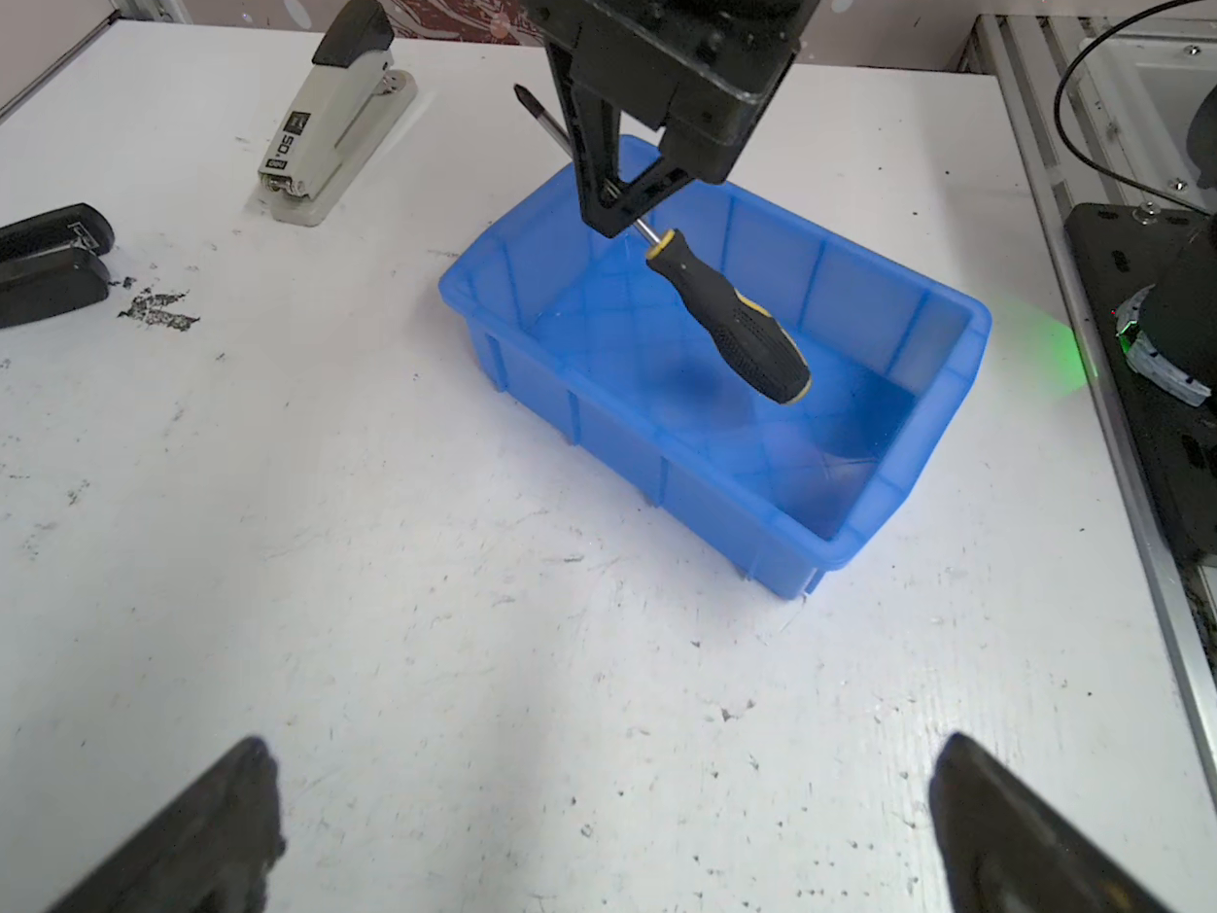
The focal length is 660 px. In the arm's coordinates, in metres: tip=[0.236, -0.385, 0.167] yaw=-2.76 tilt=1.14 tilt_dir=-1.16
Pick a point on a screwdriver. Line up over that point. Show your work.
Screwdriver: pixel (753, 344)
Going straight down, the gripper lands at: (621, 868)
Offset right in the picture ~ 0.058 m
Offset up in the picture ~ 0.153 m
Picture right, in the arm's axes = (cos(yaw), sin(yaw)) = (cos(-2.76), sin(-2.76)) = (-0.928, -0.372)
Picture up, in the arm's axes = (-sin(yaw), cos(yaw)) = (0.372, -0.928)
Move = offset right * picture right + offset up * picture up = 0.058 * (-0.928, -0.372) + 0.153 * (0.372, -0.928) = (0.003, -0.164) m
Goal = tip + move = (0.236, -0.385) + (0.003, -0.164) = (0.239, -0.549) m
Length of the move = sqrt(0.003**2 + (-0.164)**2) = 0.164 m
Lined up already (within 0.02 m)? 0.164 >= 0.02, so no
